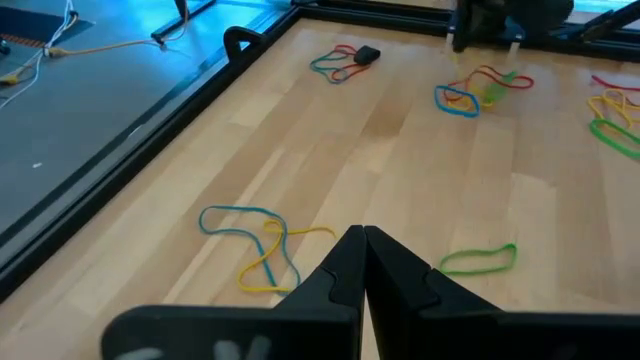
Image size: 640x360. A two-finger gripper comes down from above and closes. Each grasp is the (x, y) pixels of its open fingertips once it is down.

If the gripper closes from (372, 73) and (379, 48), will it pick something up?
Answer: No

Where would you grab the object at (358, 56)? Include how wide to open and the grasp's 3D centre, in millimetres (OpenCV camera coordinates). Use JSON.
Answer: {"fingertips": [[348, 59], [385, 57]], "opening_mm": 64, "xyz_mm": [75, -214, 553]}

